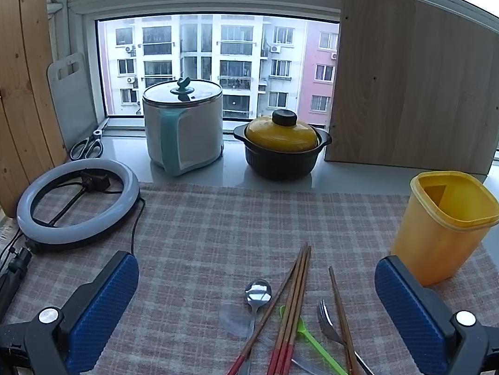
Who's farther from the camera here, the yellow lid at (279, 131) or the metal spoon at (258, 295)?
The yellow lid
How much length does the yellow lid at (279, 131) have?
14.2 cm
Please tell me the depth of the yellow bin at (421, 242) as seen from the camera.
33.0 cm
So how far is the yellow lid at (279, 131) from the metal spoon at (258, 295)?
31.4 cm
